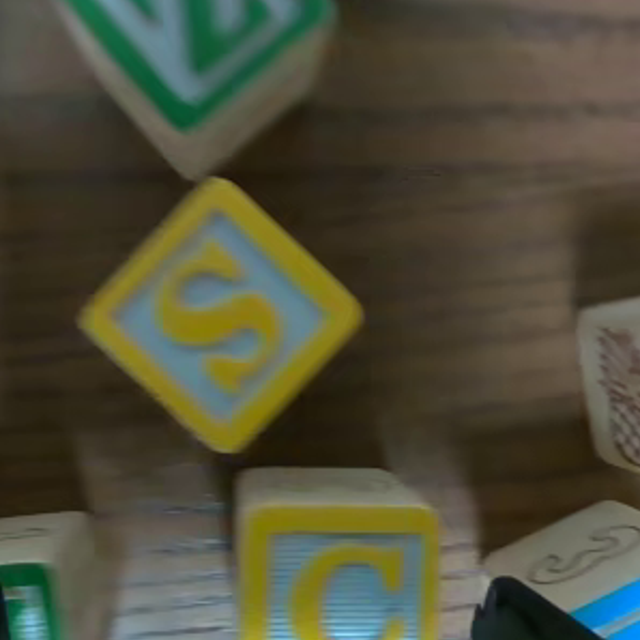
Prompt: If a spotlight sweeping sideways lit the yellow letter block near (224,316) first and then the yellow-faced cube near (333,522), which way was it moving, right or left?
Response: right

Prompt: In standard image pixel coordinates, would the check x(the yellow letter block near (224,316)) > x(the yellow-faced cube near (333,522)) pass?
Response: no

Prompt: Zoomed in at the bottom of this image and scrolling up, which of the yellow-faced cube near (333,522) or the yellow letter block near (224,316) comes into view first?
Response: the yellow-faced cube

